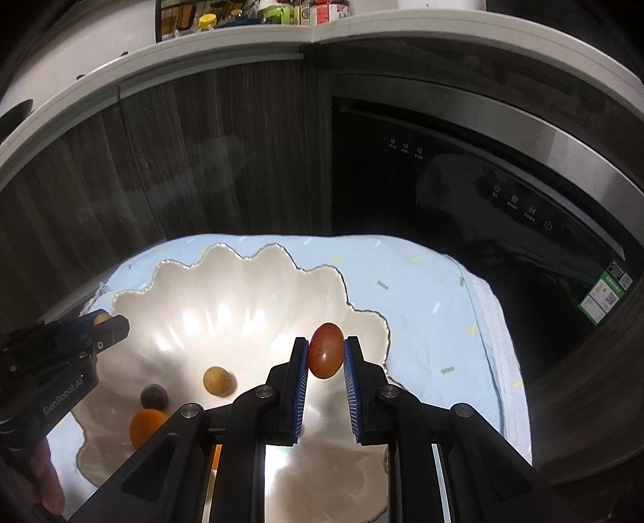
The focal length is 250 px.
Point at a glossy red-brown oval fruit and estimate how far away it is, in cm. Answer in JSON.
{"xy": [326, 350], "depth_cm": 11.0}
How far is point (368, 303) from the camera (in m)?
0.266
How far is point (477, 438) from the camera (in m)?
0.050
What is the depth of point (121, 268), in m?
0.310
